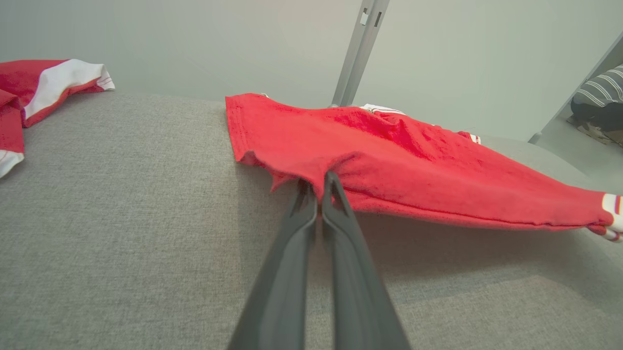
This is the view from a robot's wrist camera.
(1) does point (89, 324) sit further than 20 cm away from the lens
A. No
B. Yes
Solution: A
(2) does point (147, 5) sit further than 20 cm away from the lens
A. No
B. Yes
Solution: B
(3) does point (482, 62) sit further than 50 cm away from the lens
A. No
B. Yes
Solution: B
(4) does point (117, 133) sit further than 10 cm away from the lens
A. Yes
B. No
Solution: A
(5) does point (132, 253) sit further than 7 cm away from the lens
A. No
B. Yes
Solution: B
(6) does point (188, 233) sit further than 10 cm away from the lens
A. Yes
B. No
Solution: A
